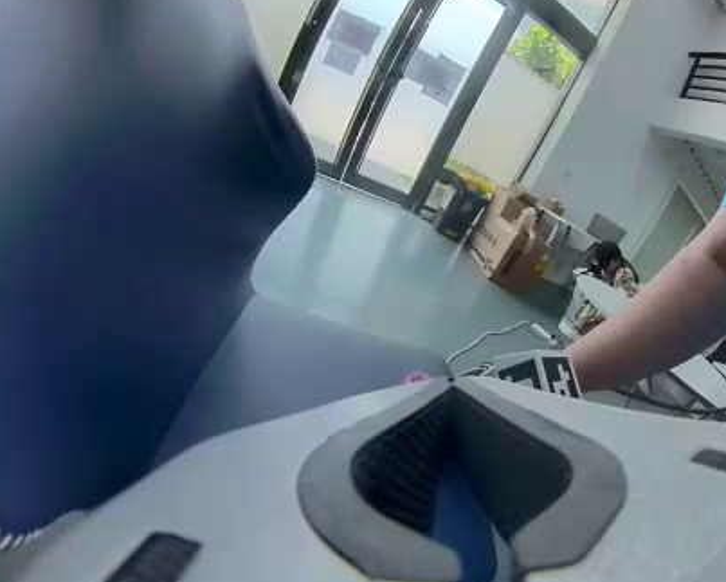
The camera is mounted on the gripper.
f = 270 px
### How far away from the viewer does the spot at (548, 36) sit in metres?
1.54 m from the camera.

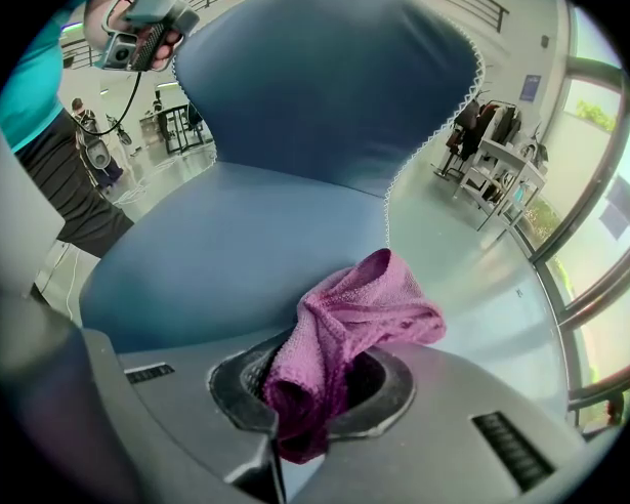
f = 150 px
### How far away from the viewer does the spot at (309, 210) sit in metres?
0.20 m from the camera.

